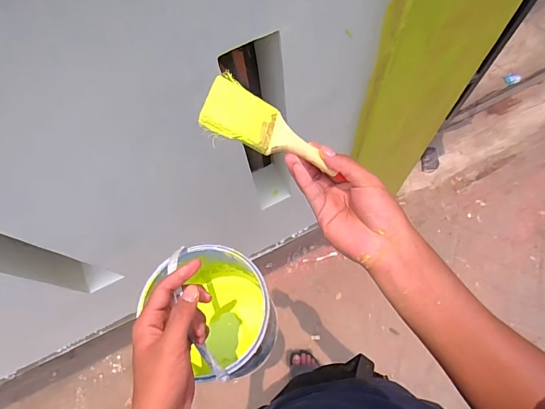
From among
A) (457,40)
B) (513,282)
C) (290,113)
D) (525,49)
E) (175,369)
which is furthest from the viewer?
(525,49)

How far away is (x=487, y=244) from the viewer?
1439mm

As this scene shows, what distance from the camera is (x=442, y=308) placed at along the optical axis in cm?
36.9

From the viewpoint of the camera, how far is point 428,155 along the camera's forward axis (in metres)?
1.56

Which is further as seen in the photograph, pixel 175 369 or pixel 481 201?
pixel 481 201

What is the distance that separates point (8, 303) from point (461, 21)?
2.05 m

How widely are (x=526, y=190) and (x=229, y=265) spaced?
143.9cm

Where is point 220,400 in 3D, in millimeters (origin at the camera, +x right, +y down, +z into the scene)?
(-187, 707, 1410)

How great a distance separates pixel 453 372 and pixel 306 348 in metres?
1.12

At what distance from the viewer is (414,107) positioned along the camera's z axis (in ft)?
2.62

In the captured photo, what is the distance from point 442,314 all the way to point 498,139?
1.49 metres

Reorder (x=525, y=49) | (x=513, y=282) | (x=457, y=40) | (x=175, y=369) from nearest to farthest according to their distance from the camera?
(x=175, y=369)
(x=457, y=40)
(x=513, y=282)
(x=525, y=49)

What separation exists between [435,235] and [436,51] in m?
1.00

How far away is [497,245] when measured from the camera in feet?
4.68

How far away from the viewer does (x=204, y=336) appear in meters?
0.41

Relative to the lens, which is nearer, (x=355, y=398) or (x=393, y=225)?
(x=393, y=225)

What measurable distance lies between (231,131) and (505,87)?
1.72 m

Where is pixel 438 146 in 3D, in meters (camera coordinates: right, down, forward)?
(0.680, -0.239, 1.597)

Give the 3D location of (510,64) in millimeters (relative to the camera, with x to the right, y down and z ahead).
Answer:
(1021, -600, 1676)

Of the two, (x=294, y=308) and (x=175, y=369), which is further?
(x=294, y=308)

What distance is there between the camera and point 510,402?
0.36m

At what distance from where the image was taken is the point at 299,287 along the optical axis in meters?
1.51

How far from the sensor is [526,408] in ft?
1.16
